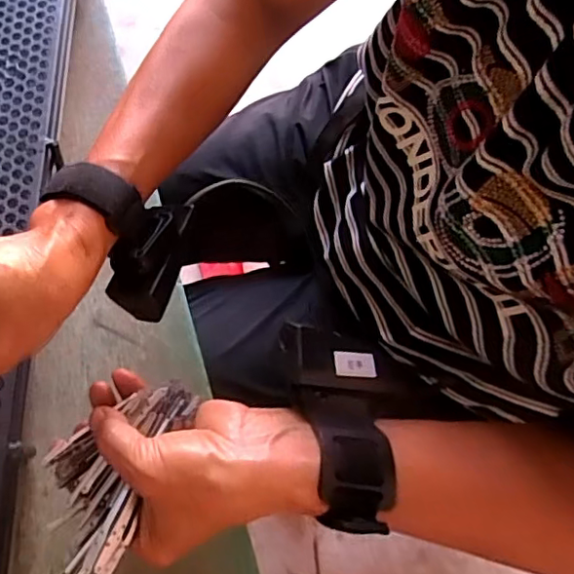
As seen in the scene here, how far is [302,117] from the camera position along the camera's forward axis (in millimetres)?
511

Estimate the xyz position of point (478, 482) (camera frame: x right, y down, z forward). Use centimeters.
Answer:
(8.0, 8.3, 31.4)

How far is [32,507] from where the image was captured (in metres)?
0.380

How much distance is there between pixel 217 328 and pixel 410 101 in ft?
0.855

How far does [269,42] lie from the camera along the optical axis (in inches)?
13.81

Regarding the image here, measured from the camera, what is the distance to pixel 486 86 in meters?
0.267

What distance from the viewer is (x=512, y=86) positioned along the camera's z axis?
0.845 ft

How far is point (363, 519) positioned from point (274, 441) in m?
0.049

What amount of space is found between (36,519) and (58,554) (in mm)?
26

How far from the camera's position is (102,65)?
47.0cm

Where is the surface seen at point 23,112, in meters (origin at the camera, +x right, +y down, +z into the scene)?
(-0.204, -0.136, 0.381)

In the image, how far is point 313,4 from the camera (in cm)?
33.8

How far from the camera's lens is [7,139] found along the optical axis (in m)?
0.374

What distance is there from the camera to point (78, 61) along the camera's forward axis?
18.38 inches

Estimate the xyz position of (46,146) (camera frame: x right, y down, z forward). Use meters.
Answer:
(-0.180, -0.106, 0.375)
